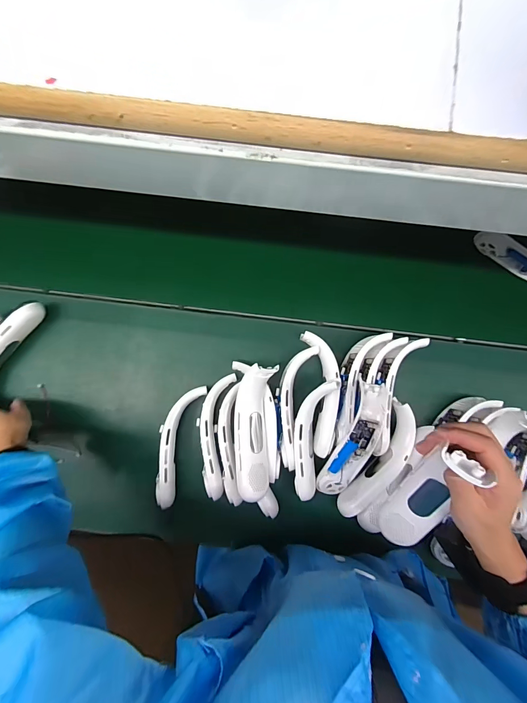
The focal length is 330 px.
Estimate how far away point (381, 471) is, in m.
0.490
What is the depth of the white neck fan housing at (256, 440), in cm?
49.4
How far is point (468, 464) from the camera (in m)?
0.260
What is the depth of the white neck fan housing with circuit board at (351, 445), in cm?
50.3
